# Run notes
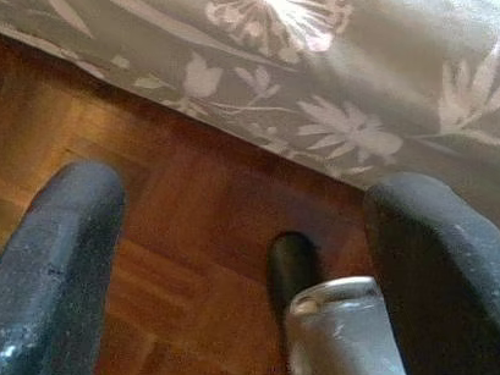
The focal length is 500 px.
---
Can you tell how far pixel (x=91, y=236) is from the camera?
0.073 m

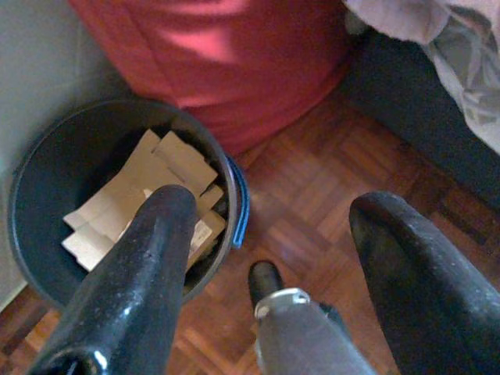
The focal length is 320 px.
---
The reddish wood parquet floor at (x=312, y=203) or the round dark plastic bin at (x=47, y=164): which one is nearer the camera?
the round dark plastic bin

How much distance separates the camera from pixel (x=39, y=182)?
0.436 m

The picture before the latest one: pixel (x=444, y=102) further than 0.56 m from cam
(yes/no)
no

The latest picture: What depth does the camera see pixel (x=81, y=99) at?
0.424 m

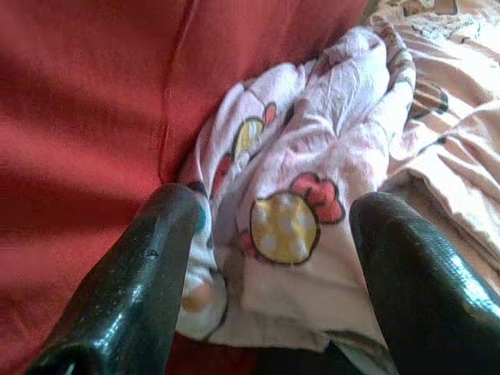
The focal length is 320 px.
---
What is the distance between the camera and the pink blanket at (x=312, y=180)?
0.282 m

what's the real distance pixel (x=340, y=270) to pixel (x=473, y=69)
0.449 m

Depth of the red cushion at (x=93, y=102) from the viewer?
0.151 m

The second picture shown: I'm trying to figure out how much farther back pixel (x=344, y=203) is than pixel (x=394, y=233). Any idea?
0.600 m

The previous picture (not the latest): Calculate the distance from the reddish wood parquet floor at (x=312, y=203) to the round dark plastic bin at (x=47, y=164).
0.489 m

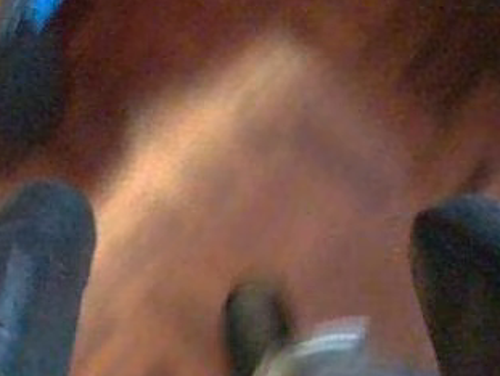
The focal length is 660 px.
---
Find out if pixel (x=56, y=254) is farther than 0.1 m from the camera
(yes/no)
no

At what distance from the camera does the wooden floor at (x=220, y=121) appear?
0.698 m

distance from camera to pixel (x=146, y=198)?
0.674 m

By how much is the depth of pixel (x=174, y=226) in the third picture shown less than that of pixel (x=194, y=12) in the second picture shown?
0.197 m

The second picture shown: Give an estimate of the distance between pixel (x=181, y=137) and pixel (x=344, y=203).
0.384 m

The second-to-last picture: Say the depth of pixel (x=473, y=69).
0.494 m

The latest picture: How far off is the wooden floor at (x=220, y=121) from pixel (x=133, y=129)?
0.094 m

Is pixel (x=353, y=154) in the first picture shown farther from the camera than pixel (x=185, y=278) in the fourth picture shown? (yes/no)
no

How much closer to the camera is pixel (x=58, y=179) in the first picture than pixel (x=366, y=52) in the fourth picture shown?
0.640 m

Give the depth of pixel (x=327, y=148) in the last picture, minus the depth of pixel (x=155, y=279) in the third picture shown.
0.638 m

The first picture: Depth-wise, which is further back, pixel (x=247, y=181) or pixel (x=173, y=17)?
pixel (x=247, y=181)

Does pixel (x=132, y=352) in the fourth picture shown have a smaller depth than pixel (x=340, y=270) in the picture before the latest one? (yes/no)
no

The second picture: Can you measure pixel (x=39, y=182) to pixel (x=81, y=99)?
0.131 m

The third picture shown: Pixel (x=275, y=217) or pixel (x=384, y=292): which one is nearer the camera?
pixel (x=384, y=292)

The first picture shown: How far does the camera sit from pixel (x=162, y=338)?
0.666 m

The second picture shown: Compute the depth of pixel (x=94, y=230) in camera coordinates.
0.504 m

